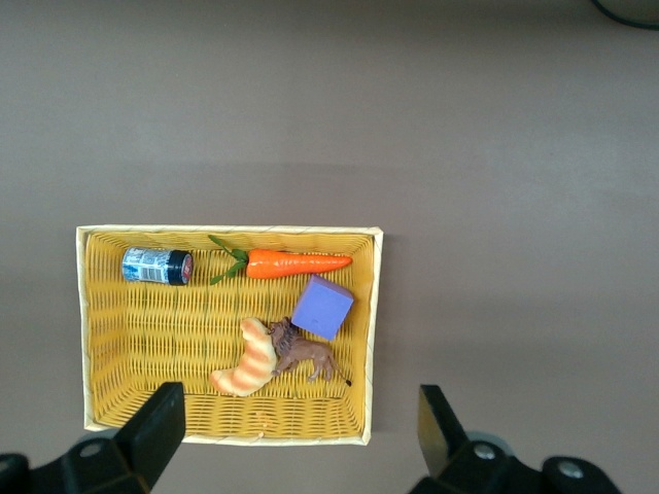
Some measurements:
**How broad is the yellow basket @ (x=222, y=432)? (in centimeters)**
38.2

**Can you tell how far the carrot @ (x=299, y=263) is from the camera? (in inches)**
21.2

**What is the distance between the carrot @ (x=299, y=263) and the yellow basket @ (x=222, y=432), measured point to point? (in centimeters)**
25.2

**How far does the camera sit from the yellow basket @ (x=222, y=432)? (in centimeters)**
53.8

